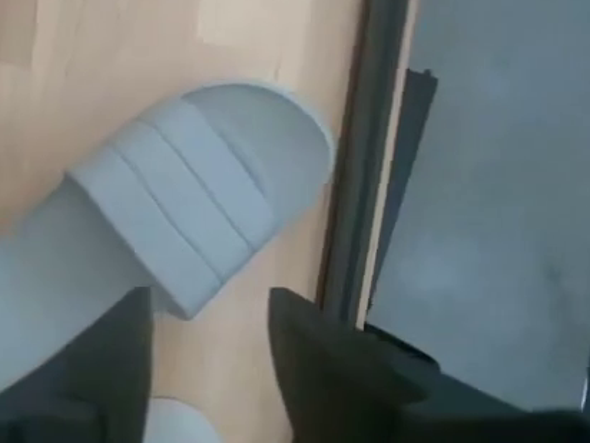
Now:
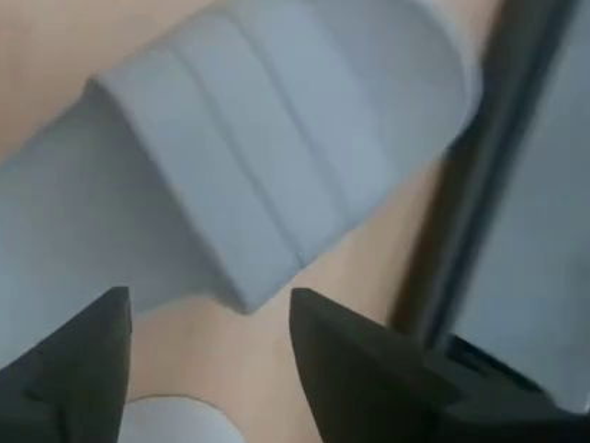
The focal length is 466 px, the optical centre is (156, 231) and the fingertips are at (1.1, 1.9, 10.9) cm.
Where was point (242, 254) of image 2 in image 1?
[178, 279]
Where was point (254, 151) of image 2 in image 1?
[176, 210]
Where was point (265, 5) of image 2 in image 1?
[174, 111]
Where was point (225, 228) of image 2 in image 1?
[164, 263]
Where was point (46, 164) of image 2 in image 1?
[40, 232]
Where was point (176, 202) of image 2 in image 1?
[130, 250]
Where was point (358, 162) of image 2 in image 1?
[250, 209]
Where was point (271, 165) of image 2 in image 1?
[189, 218]
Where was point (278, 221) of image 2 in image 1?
[200, 254]
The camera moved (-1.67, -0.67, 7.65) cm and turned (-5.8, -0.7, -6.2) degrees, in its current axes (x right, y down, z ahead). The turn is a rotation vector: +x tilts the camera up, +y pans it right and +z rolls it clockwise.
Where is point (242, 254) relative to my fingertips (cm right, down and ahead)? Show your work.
In image 1: (178, 279)
Lens distortion: small
Without the rotation = (178, 279) rotated by (5.8, 0.7, 6.2) degrees = (181, 234)
Shift in x = 181 - 242 = -61 px
Pixels from centre = 181 - 156 = 25 px
Depth = (focal length * move right - pixels from centre * move ahead) / shift = (466 * (-1.67) - 25 * 7.65) / (-61) = (-778.22 - 191.25) / (-61) = -969.47 / (-61) = 15.9 cm
Right of the camera = (x - centre x) * depth / focal length = (242 - 156) * 15.9 / 466 = 2.9 cm
Down from the camera = (y - centre y) * depth / focal length = (254 - 231) * 15.9 / 466 = 0.8 cm
Offset = (right, down, depth) - fingertips = (2.9, 0.8, 15.9) - (1.1, 1.9, 10.9) = (1.8, -1.1, 5.0) cm
Would the fingertips close on that exact spot? no
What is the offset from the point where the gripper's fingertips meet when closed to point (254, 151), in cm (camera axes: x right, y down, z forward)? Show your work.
In image 1: (176, 210)
Lens distortion: small
Without the rotation = (176, 210) rotated by (5.8, 0.7, 6.2) degrees = (187, 165)
Shift in x = 187 - 254 = -67 px
Pixels from centre = 187 - 156 = 31 px
Depth = (focal length * move right - pixels from centre * move ahead) / shift = (466 * (-1.67) - 31 * 7.65) / (-67) = (-778.22 - 237.15) / (-67) = -1015.37 / (-67) = 15.2 cm
Right of the camera = (x - centre x) * depth / focal length = (254 - 156) * 15.2 / 466 = 3.2 cm
Down from the camera = (y - centre y) * depth / focal length = (151 - 231) * 15.2 / 466 = -2.6 cm
Offset = (right, down, depth) - fingertips = (3.2, -2.6, 15.2) - (1.1, 1.9, 10.9) = (2.1, -4.5, 4.3) cm
Would the fingertips close on that exact spot? no
